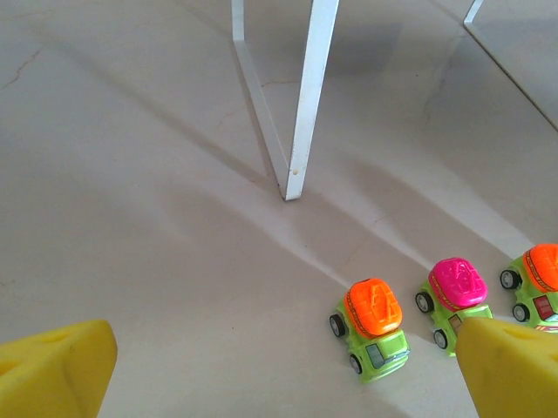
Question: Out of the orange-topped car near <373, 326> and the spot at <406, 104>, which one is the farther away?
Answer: The spot at <406, 104> sits farther back.

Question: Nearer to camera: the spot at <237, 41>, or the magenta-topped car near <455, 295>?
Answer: The magenta-topped car near <455, 295> is closer to the camera.

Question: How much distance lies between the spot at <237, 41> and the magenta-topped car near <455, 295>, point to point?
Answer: About 30.8cm.

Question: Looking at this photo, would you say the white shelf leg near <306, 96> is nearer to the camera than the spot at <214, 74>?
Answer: yep

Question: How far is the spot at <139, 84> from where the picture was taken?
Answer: It's about 30.6cm away.

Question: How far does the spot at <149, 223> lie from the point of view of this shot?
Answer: That's 23.5cm.

